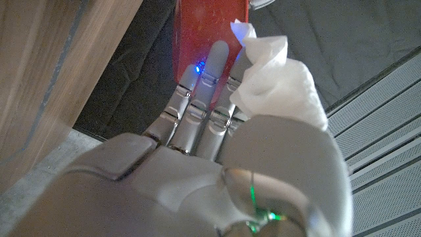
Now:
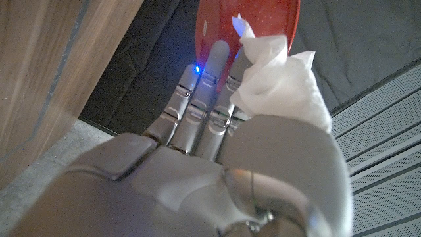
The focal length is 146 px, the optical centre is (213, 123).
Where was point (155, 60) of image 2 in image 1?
[148, 69]
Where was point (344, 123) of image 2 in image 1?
[339, 123]
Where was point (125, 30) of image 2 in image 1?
[118, 41]
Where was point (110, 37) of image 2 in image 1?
[103, 48]
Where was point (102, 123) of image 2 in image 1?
[97, 132]
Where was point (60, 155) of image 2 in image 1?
[54, 165]
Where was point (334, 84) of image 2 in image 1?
[322, 86]
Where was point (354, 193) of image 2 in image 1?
[353, 193]
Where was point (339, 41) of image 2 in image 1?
[323, 46]
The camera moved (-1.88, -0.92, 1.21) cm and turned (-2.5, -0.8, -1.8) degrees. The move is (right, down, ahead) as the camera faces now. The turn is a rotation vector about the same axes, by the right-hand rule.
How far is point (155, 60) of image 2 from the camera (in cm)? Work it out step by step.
Match in image 1: (148, 69)
Lens distortion: small, but non-square pixels can throw off triangulation
Depth ~ 55.9 cm
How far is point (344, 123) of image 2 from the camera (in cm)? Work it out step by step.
Match in image 1: (339, 123)
Lens distortion: small
Without the rotation = (339, 123) rotated by (2.5, 0.8, 1.8) degrees = (343, 121)
Disparity in y = 121 - 123 = -2 px, too small to triangulate
Depth ~ 126.5 cm
